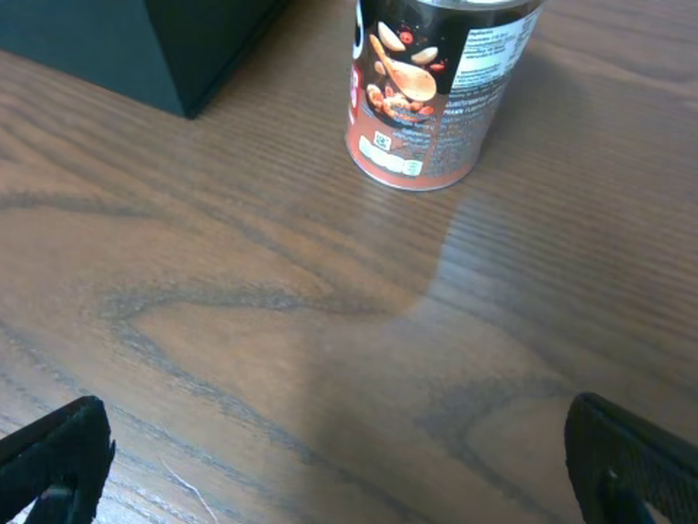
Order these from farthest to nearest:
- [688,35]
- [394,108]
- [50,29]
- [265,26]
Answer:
[688,35], [265,26], [50,29], [394,108]

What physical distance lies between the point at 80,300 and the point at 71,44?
0.414 ft

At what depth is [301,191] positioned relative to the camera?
0.730 ft

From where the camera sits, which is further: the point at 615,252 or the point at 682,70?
the point at 682,70

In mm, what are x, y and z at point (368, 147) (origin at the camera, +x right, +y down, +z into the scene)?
(9, -51, 212)

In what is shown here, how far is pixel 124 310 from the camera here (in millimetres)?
191

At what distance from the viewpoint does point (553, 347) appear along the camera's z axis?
0.640ft

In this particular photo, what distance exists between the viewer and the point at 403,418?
17.9 cm

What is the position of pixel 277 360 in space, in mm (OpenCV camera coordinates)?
(-29, 39, 186)

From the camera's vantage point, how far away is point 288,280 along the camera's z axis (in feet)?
0.66

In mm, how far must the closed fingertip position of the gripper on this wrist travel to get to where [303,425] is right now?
86

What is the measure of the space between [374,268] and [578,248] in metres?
0.09

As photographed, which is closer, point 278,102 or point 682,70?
point 278,102

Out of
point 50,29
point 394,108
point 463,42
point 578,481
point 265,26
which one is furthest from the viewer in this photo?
point 265,26

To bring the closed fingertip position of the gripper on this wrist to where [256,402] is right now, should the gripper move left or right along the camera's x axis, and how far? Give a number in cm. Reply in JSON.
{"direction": "left", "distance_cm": 3.1}

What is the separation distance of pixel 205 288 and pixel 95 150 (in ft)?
0.32

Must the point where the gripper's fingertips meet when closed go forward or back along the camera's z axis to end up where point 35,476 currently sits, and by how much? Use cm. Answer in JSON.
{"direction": "back", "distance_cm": 2.4}

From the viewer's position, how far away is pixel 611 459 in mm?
82

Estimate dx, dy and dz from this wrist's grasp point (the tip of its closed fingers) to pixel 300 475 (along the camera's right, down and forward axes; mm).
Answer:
(-14, 42, 73)

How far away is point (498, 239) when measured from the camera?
21.6cm

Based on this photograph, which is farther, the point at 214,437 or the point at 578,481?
the point at 214,437

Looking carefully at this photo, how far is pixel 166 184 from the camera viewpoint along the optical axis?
0.22 metres

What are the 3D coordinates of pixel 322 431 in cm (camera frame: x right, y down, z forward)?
(-1.0, 6.3, 17.5)

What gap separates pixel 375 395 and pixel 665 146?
0.20 m

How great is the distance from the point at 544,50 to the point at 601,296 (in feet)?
0.51

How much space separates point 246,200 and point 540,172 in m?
0.14

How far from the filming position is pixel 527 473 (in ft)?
0.57
